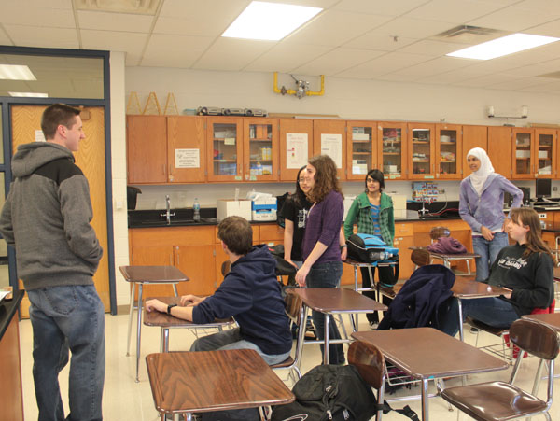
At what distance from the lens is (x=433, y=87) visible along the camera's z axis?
6.95m

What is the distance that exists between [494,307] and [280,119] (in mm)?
3439

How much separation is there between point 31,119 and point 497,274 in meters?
4.33

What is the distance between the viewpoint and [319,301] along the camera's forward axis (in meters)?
2.72

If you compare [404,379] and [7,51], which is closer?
[404,379]

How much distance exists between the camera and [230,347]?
2.36m

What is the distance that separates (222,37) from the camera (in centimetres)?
456

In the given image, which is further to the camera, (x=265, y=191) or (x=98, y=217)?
(x=265, y=191)

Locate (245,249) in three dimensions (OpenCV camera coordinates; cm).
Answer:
(-17, 20, 247)

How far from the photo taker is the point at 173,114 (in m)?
5.70

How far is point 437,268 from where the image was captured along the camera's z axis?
3043 millimetres

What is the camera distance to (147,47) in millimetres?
4824

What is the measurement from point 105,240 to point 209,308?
3126 mm

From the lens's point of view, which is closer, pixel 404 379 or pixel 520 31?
pixel 404 379

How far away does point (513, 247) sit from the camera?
137 inches

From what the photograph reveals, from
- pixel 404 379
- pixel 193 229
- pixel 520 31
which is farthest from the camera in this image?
pixel 193 229

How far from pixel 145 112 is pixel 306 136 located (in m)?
1.90

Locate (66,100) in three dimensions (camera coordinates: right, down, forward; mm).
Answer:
(-2045, -1056, 4746)

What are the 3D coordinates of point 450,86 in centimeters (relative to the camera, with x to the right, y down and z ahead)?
(242, -177, 704)

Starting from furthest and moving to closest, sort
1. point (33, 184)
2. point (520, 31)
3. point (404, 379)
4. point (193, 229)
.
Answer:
point (193, 229), point (520, 31), point (404, 379), point (33, 184)

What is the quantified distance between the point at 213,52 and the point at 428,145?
3.14 meters

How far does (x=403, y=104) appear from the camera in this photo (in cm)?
679

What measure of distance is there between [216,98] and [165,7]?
2256 millimetres
